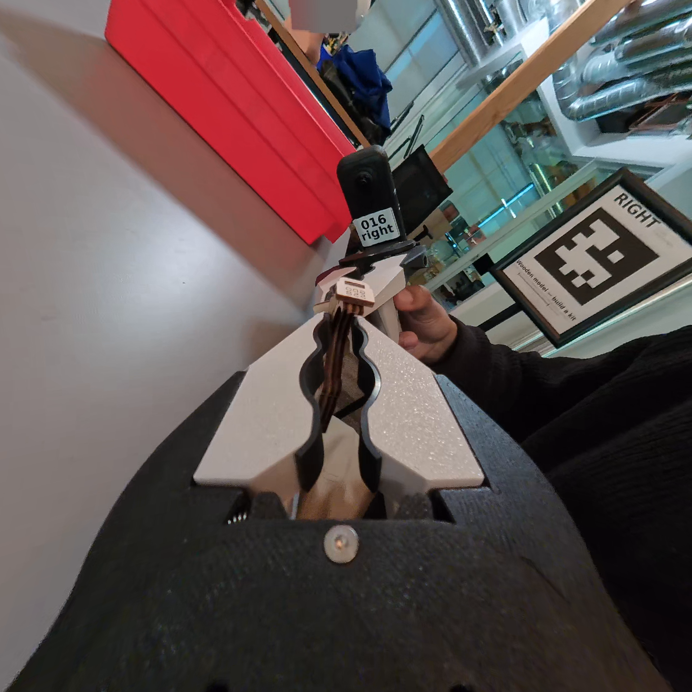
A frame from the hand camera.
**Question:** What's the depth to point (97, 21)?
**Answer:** Approximately 28.5 cm.

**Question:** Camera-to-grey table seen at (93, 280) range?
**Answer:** Maybe 14.4 cm.

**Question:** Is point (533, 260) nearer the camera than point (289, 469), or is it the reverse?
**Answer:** It looks like point (289, 469) is nearer.

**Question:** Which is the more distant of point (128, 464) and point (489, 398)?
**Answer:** I'd go with point (489, 398).

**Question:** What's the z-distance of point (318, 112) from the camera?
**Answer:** About 44.9 cm from the camera.

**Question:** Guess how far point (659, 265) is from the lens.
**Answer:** Approximately 57.5 cm.

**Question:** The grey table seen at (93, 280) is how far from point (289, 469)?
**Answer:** It comes to 14.8 cm.

